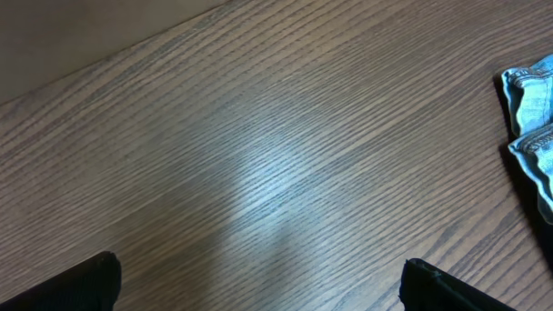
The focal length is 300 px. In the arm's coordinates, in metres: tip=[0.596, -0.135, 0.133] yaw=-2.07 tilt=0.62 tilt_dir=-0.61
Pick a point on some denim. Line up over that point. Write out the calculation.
Denim: at (534, 101)
Where the gripper would land: (247, 236)
Error right in the image ≈ 0.241 m
Error up in the image ≈ 0.112 m
Image right, in the arm's axes = (cos(yaw), sin(yaw)) = (cos(-2.07), sin(-2.07)) = (-0.479, -0.878)
Image up, in the arm's axes = (-sin(yaw), cos(yaw)) = (0.878, -0.479)
Move = error right · image right + error up · image up = 0.241 · (-0.479, -0.878) + 0.112 · (0.878, -0.479) = (-0.017, -0.265) m
Goal = tip + move = (0.596, -0.135) + (-0.017, -0.265) = (0.579, -0.400) m
Distance to move = √((-0.017)² + (-0.265)²) = 0.266 m
Lined up already (within 0.02 m)? 0.266 ≥ 0.02, so no
